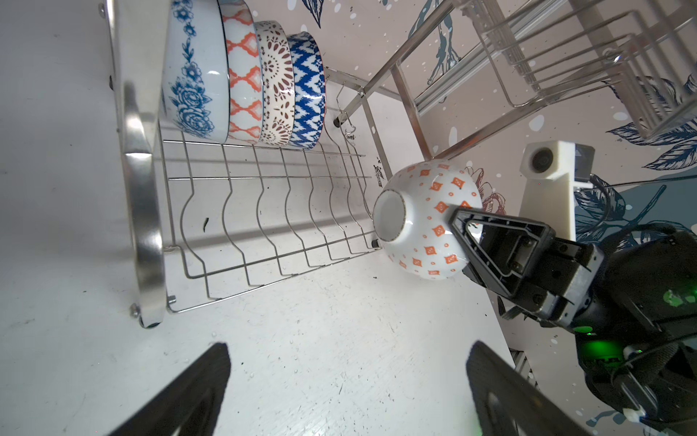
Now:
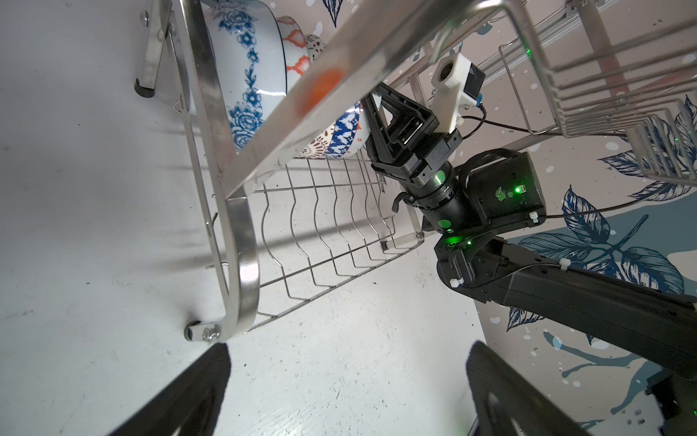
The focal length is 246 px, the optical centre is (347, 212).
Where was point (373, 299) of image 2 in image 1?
[374, 294]
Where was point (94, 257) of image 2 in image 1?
[89, 267]
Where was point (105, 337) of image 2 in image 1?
[103, 341]
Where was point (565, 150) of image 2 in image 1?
[571, 126]
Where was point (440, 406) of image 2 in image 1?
[453, 399]
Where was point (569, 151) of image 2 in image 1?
[575, 126]
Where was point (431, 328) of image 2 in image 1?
[439, 321]
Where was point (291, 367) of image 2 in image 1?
[290, 364]
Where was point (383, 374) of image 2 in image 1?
[388, 368]
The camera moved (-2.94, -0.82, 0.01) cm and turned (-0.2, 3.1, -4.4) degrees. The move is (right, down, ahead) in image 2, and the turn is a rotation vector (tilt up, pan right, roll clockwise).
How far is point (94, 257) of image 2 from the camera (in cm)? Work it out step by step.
In image 1: (89, 267)
Lens distortion: small
Corrected for the turn = (89, 267) rotated by (0.2, -3.1, 4.4) degrees = (56, 248)
Disparity in x = 56 - 94 = -38 px
Pixels from centre = 56 - 347 = -291 px
Depth = (focal length × move right - pixels from centre × move ahead) / disparity = (246 × (-2.94) - (-291) × 0.01) / (-38) = (-723.24 - (-2.91)) / (-38) = -720.33 / (-38) = 19.0 cm
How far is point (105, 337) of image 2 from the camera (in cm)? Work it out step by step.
In image 1: (103, 341)
Lens distortion: small, but non-square pixels can throw off triangulation
Depth by eye ≈ 18.3 cm
